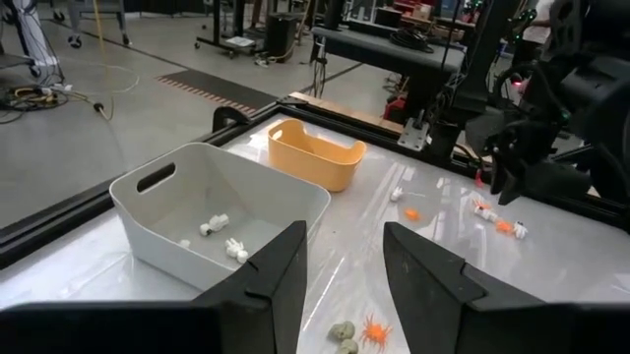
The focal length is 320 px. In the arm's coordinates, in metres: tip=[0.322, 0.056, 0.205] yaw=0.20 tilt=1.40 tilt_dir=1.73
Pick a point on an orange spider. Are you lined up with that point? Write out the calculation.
Orange spider: at (374, 329)
Where the gripper would land, going straight down: below the picture
Error right in the picture: about 0.086 m
Error up in the picture: about 0.114 m
Picture right, in the arm's axes = (cos(yaw), sin(yaw)) = (cos(0.20), sin(0.20)) = (0.980, 0.199)
Picture up, in the arm's axes = (-sin(yaw), cos(yaw)) = (-0.199, 0.980)
Move = error right * picture right + error up * picture up = 0.086 * (0.980, 0.199) + 0.114 * (-0.199, 0.980) = (0.062, 0.129) m
Goal = tip + move = (0.322, 0.056) + (0.062, 0.129) = (0.384, 0.185) m
Length of the move = sqrt(0.062^2 + 0.129^2) = 0.143 m
Lined up (within 0.02 m)? 0.143 >= 0.02, so no
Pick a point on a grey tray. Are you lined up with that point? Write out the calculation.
Grey tray: at (218, 206)
Where the gripper would land, going straight down: below the picture
Error right in the picture: about -0.106 m
Error up in the picture: about 0.261 m
Picture right, in the arm's axes = (cos(yaw), sin(yaw)) = (cos(0.20), sin(0.20)) = (0.980, 0.199)
Picture up, in the arm's axes = (-sin(yaw), cos(yaw)) = (-0.199, 0.980)
Move = error right * picture right + error up * picture up = -0.106 * (0.980, 0.199) + 0.261 * (-0.199, 0.980) = (-0.156, 0.235) m
Goal = tip + move = (0.322, 0.056) + (-0.156, 0.235) = (0.166, 0.291) m
Length of the move = sqrt((-0.156)^2 + 0.235^2) = 0.282 m
Lined up (within 0.02 m)? 0.282 >= 0.02, so no
